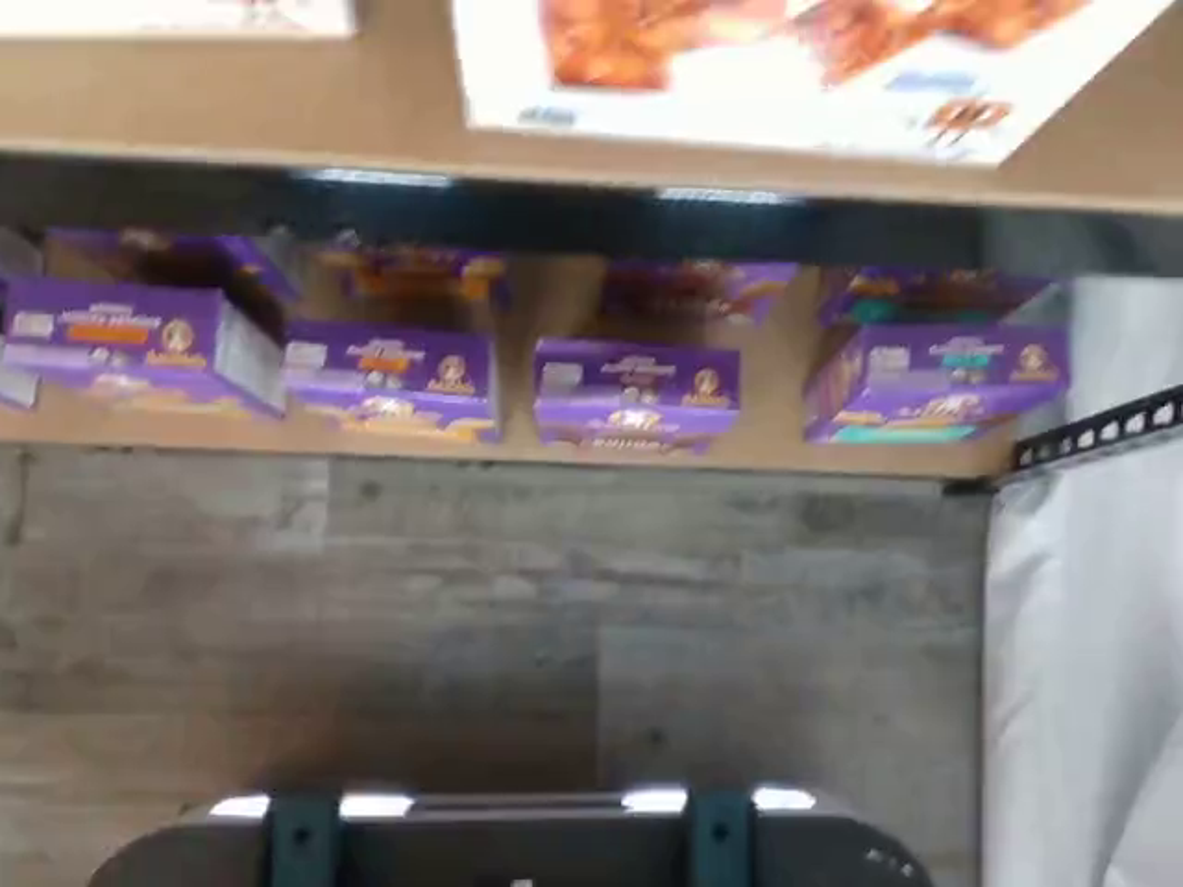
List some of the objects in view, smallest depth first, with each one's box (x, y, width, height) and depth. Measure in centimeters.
- white food box: [453, 0, 719, 166], 25.2 cm
- purple snack box: [0, 279, 285, 137], 73.5 cm
- purple snack box: [285, 322, 214, 120], 74.1 cm
- purple snack box: [534, 340, 205, 115], 74.7 cm
- purple snack box: [806, 325, 264, 119], 75.9 cm
- purple snack box: [50, 229, 253, 74], 85.2 cm
- purple snack box: [322, 244, 188, 66], 86.5 cm
- purple snack box: [601, 261, 198, 62], 86.9 cm
- purple snack box: [819, 266, 238, 59], 87.8 cm
- purple snack box: [0, 229, 43, 181], 90.1 cm
- white curtain: [983, 279, 200, 608], 95.7 cm

